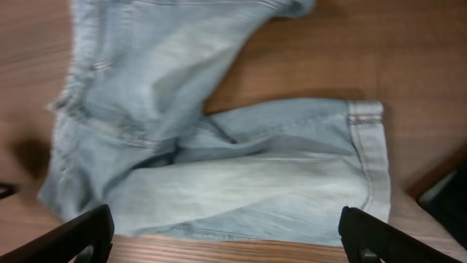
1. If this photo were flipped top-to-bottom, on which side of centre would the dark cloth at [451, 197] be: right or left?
right
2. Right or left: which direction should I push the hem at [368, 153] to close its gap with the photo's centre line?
left
